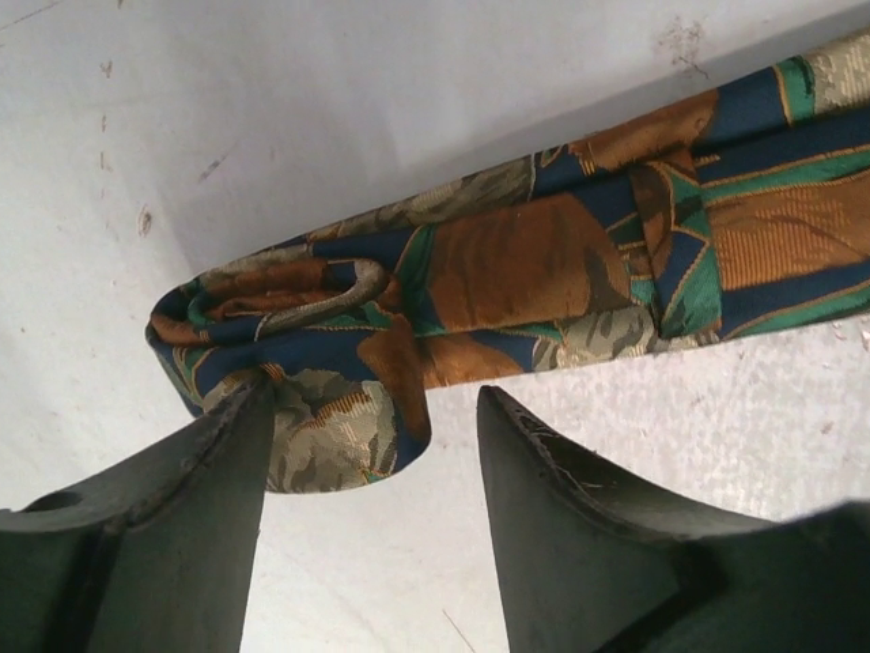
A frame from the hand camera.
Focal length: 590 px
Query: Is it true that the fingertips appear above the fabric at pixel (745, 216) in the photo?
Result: No.
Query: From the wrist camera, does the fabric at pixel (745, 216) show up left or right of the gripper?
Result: Right.
